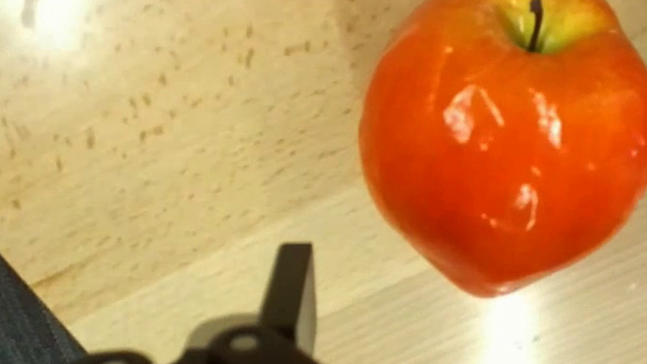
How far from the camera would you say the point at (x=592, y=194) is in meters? Roughly 0.161 m.
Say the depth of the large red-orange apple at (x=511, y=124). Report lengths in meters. Roughly 0.158 m.
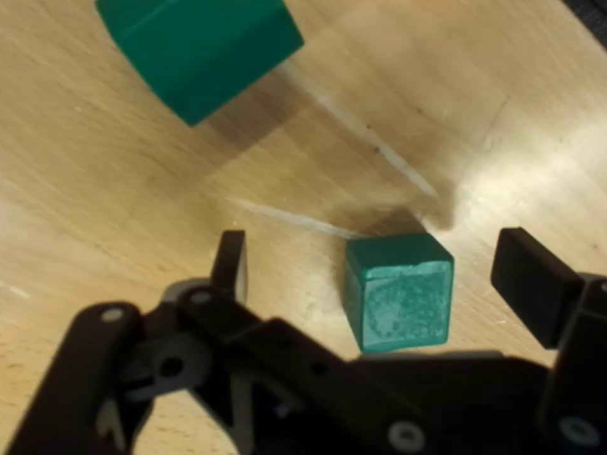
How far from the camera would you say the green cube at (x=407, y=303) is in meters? Roughly 0.165 m.
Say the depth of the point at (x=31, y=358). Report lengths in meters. Roughly 0.187 m.
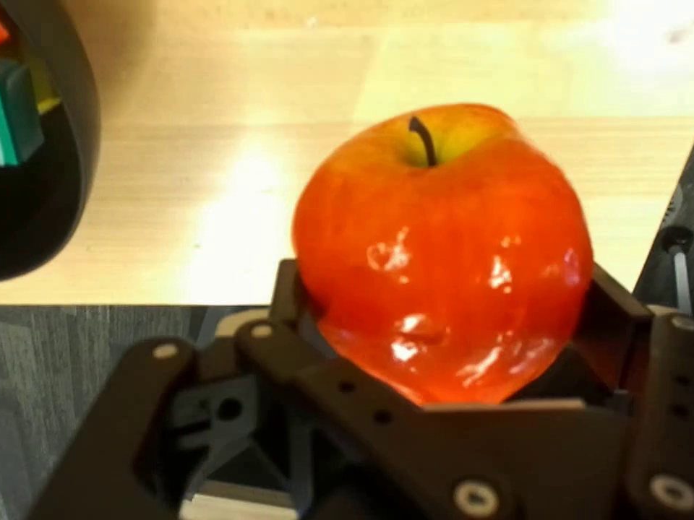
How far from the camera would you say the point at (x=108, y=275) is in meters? Roughly 0.348 m.
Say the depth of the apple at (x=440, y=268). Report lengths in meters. Roughly 0.121 m.
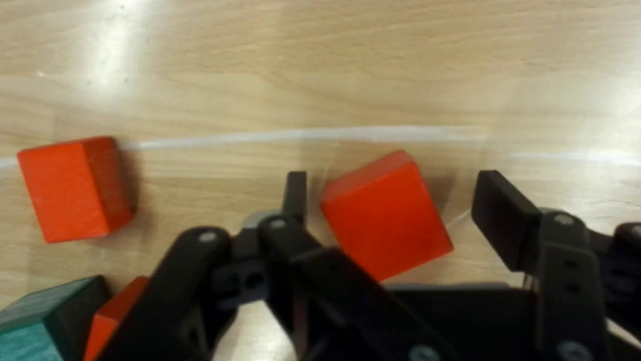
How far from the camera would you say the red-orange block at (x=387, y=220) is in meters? Roughly 0.145 m.
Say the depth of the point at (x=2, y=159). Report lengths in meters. Roughly 0.185 m.
